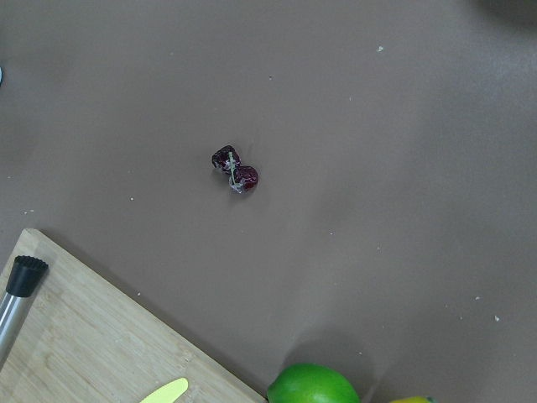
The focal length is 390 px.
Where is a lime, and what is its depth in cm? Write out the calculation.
Location: (303, 382)
Edge pixels: (273, 383), (349, 383)
Size in the image = 349 - 273 = 76 px
Actual size ~ 5.9 cm
Distance from the camera = focal length * actual size / size in the image = 390 * 5.9 / 76 = 30.3 cm
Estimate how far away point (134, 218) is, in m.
0.414
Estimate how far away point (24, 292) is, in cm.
40.1
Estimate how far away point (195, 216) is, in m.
0.391
